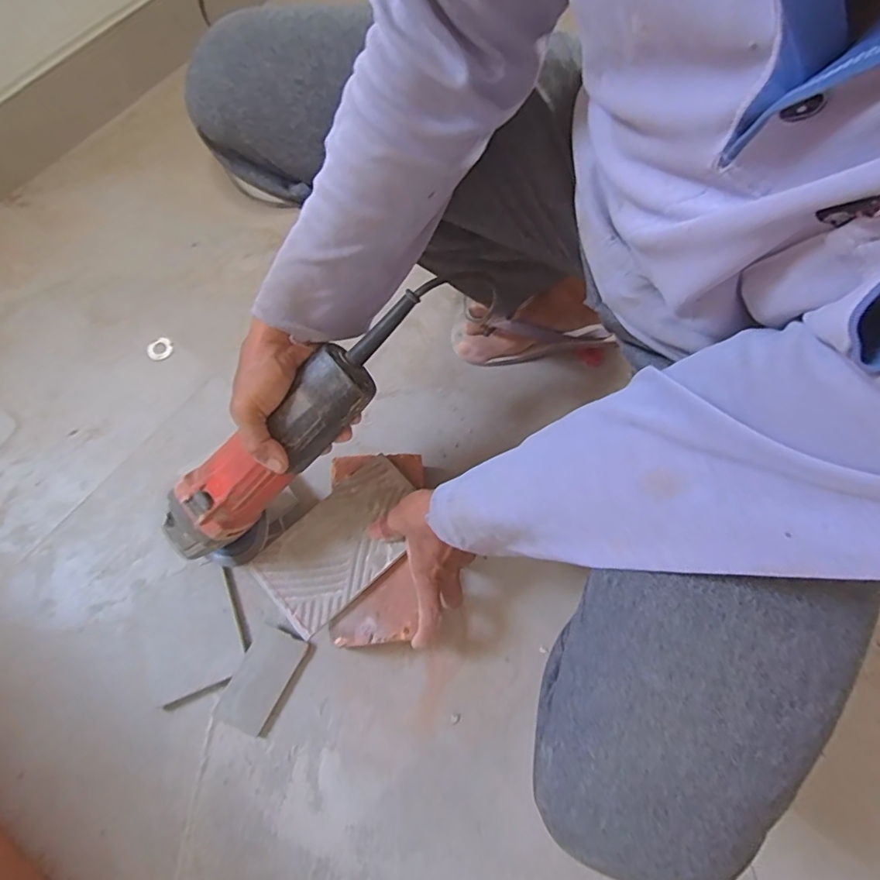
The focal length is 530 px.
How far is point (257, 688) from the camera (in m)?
0.513
